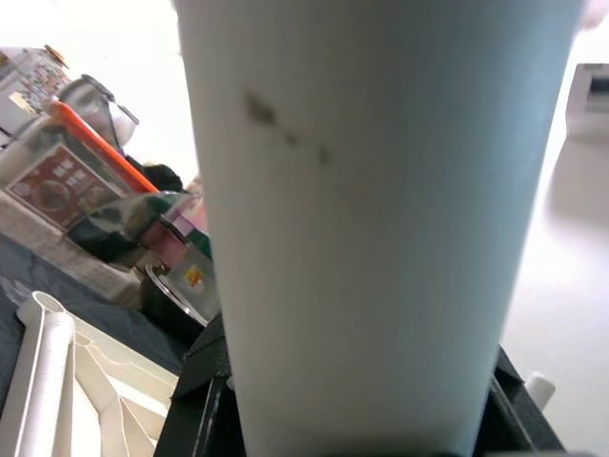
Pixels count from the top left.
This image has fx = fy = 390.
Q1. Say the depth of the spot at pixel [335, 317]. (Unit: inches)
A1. That's 2.1 inches.

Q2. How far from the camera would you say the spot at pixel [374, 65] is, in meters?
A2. Its depth is about 0.041 meters.

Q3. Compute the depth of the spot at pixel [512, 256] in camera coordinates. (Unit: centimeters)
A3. Its depth is about 5.4 centimeters.

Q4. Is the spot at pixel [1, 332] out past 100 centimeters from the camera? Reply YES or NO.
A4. NO

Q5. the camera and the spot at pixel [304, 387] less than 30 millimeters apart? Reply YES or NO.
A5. NO

